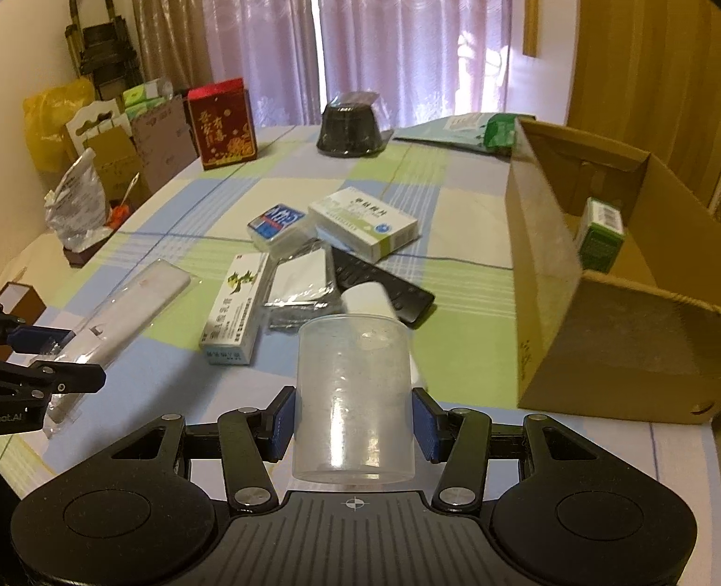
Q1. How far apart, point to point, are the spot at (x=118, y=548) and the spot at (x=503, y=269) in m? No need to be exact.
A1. 0.38 m.

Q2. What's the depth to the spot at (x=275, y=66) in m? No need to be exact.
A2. 1.34 m.

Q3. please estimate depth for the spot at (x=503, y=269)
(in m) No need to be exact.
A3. 0.35 m.

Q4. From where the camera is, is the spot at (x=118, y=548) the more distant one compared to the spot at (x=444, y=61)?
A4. No.

